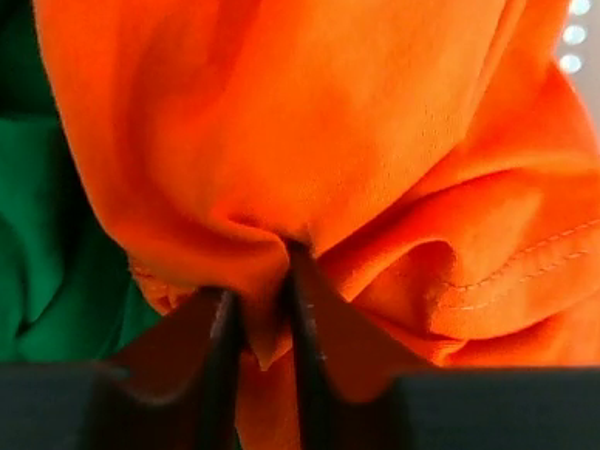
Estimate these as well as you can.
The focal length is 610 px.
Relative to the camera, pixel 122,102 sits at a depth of eleven centimetres.
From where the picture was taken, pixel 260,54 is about ten centimetres away.
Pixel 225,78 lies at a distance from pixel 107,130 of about two centimetres.
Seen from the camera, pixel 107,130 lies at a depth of eleven centimetres.
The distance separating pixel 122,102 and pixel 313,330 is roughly five centimetres.
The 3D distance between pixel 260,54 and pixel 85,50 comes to three centimetres.
